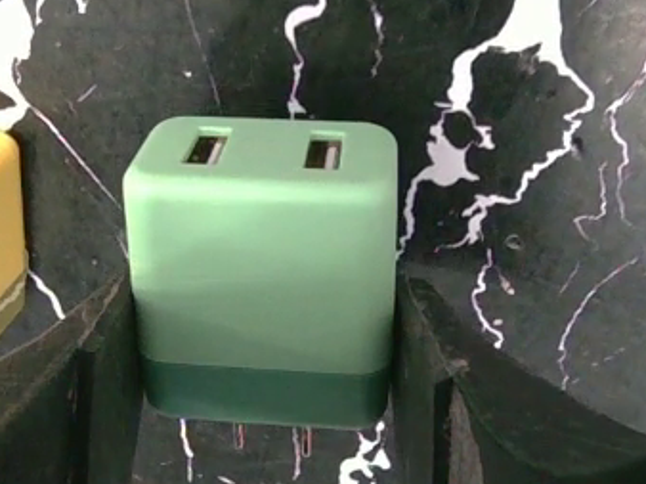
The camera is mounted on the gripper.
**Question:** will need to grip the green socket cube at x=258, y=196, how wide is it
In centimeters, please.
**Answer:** 3.9 centimeters.

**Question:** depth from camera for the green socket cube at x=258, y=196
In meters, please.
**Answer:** 0.117 meters.

